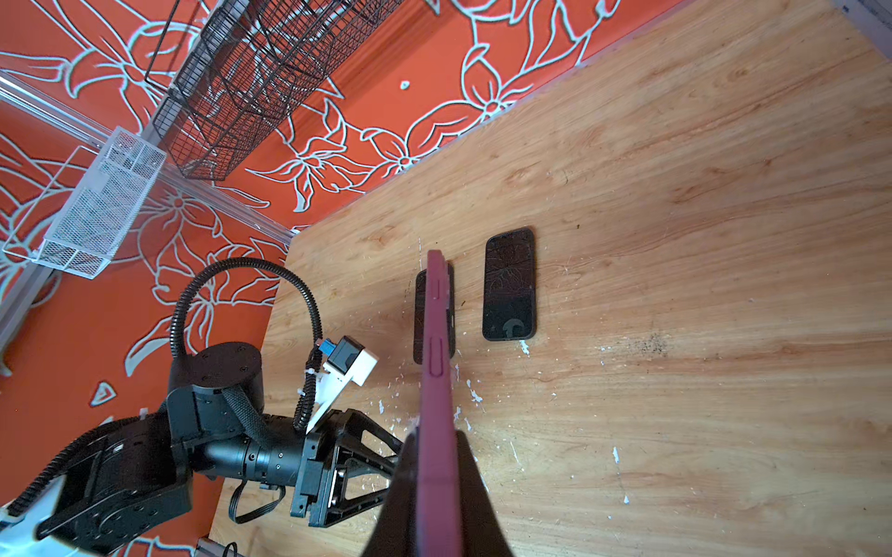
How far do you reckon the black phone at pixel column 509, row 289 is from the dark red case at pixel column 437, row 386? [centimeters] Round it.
roughly 36 centimeters
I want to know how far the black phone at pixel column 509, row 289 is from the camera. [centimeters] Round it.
roughly 43 centimeters
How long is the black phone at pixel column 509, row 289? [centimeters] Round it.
roughly 15 centimeters
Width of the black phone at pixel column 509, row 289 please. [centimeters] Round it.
roughly 7 centimeters
